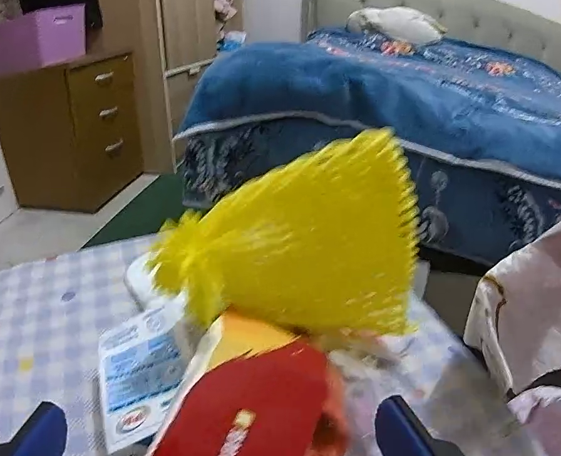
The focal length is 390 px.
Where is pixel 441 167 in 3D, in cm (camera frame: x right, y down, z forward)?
(23.6, -9.6, 53.1)

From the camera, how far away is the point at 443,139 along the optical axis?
0.510 metres

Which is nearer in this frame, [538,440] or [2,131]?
[538,440]

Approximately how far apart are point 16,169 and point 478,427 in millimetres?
1685

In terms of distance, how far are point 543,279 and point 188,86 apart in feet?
5.683

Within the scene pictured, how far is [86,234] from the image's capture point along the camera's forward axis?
124.5 centimetres

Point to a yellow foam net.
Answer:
(303, 241)

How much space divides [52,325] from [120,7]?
4.802 feet

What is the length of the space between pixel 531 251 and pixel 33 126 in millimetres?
1507

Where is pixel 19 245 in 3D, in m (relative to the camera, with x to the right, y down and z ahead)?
(-0.935, 0.029, 1.170)

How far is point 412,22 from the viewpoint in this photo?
176.6 cm

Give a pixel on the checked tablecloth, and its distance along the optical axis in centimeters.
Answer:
(21, 329), 29.1 centimeters

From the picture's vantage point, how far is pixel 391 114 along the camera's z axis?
0.515 metres

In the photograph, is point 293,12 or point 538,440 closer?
point 538,440

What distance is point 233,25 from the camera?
2.264 meters

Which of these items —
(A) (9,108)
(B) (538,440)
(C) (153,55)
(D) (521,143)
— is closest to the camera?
(B) (538,440)

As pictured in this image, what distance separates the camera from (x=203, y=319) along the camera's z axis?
20.0 centimetres

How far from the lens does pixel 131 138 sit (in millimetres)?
1515

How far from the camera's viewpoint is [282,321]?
0.223 metres
